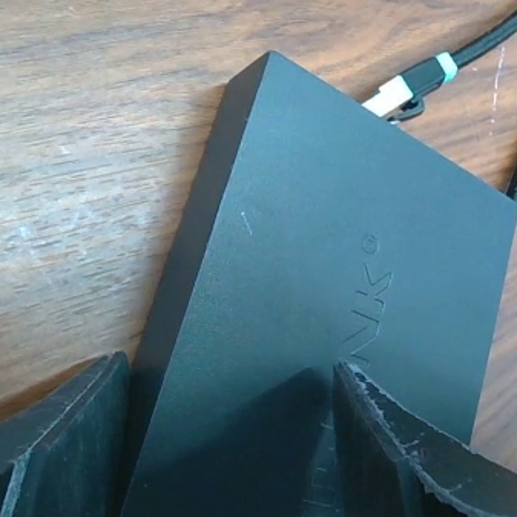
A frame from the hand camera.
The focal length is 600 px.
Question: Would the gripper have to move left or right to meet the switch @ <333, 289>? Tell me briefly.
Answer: Aligning the TCP with the switch @ <333, 289> requires a shift to the right.

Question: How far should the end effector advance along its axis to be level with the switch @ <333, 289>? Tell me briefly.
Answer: Along the tool axis, the switch @ <333, 289> sits beyond the tool tip by 0.8 in.

